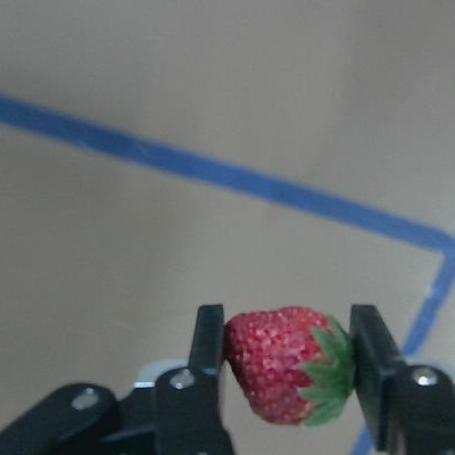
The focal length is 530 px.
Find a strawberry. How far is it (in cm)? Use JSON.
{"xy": [288, 356], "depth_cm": 13.5}
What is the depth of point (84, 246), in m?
0.211
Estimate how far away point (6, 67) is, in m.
0.185
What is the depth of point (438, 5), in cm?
20.0
